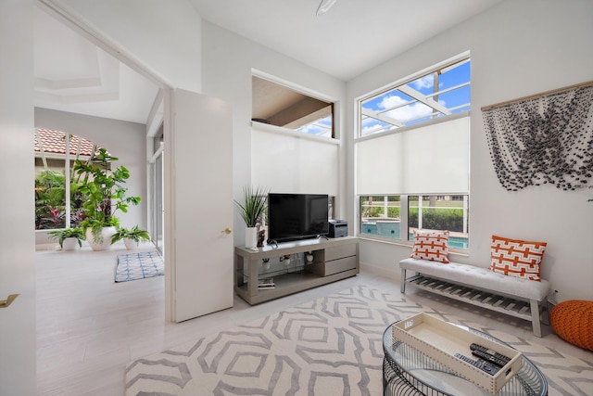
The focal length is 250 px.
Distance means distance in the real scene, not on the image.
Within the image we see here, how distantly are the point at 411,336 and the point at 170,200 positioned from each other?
2.29 meters

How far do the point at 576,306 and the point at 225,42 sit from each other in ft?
14.4

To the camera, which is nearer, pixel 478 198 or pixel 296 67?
pixel 478 198

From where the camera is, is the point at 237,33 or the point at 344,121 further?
the point at 344,121

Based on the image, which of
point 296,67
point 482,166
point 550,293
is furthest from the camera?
point 296,67

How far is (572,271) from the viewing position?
235cm

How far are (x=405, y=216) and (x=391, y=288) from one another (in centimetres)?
107

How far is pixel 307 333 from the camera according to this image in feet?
7.33

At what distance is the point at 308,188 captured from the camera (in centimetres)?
401

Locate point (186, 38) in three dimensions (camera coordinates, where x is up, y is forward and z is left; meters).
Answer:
(1.69, 2.68, 1.16)

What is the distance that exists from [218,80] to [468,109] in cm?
306

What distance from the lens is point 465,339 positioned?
1.57 m

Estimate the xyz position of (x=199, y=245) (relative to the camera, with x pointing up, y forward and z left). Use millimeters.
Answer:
(-479, 2566, 981)

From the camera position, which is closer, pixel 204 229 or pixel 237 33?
pixel 204 229

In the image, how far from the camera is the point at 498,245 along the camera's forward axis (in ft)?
8.83

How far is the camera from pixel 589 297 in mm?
2256

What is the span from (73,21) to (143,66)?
556 millimetres

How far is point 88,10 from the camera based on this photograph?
1.62m

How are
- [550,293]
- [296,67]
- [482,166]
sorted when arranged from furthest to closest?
1. [296,67]
2. [482,166]
3. [550,293]

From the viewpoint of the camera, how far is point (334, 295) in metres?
3.10

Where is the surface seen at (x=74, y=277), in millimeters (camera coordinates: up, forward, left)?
(-1163, 3697, 3238)

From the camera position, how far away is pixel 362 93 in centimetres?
419

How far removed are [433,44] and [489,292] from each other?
314cm
